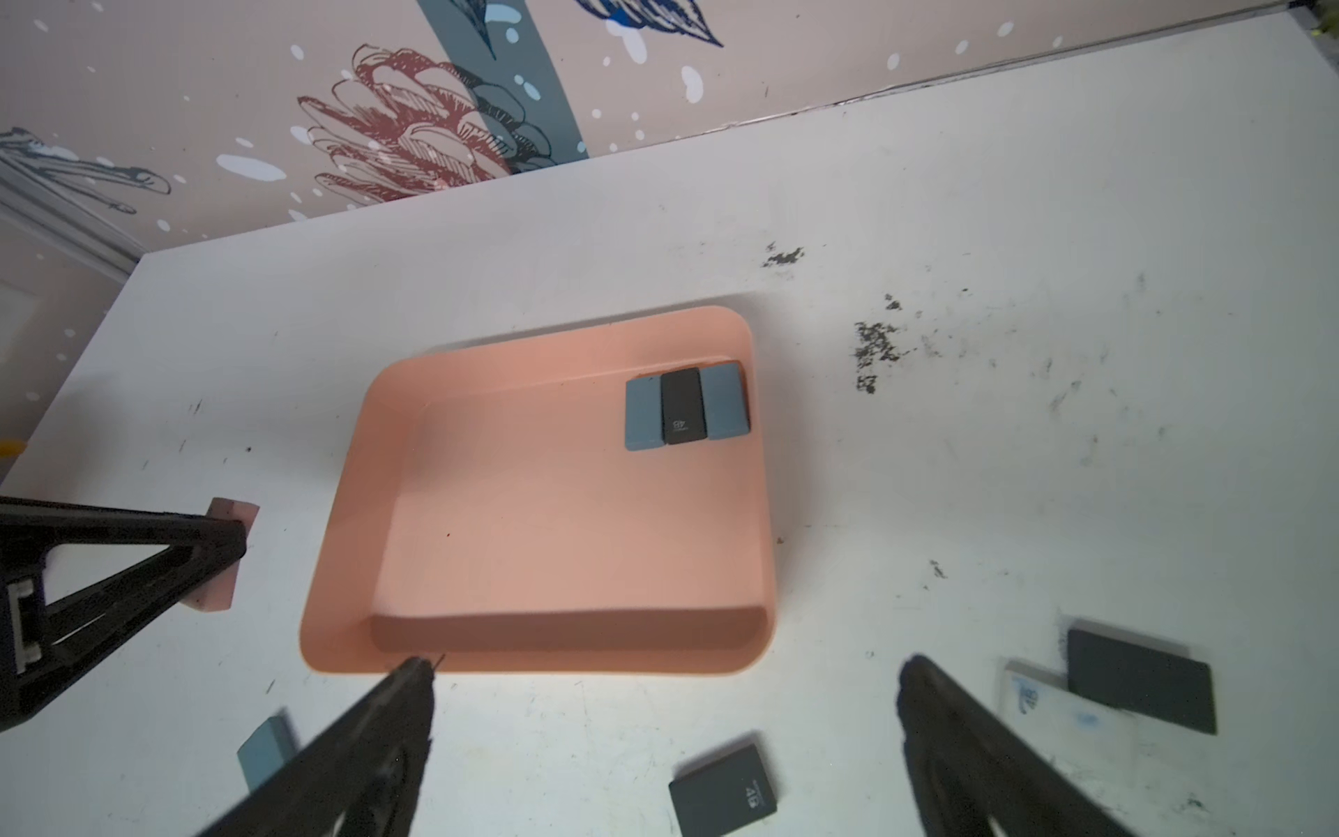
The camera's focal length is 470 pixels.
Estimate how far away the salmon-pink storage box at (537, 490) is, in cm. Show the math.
True size: about 27.1 cm
Endpoints: (337, 490), (765, 490)
Apparent size = 765 - 337 = 428 px
Depth = focal length * true size / apparent size = 470 * 27.1 / 428 = 29.8 cm
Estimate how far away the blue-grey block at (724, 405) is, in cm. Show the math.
True size: about 4.5 cm
Endpoints: (719, 365), (729, 437)
Apparent size = sqrt((729 - 719)^2 + (437 - 365)^2) = 73 px
Depth = focal length * true size / apparent size = 470 * 4.5 / 73 = 29.0 cm
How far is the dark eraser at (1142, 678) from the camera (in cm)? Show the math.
True size: about 2.5 cm
Endpoints: (1134, 711), (1151, 649)
Apparent size = sqrt((1151 - 1134)^2 + (711 - 649)^2) = 64 px
Depth = focal length * true size / apparent size = 470 * 2.5 / 64 = 18.4 cm
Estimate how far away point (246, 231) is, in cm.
57.7
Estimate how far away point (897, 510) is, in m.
0.25
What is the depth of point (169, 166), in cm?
50.8
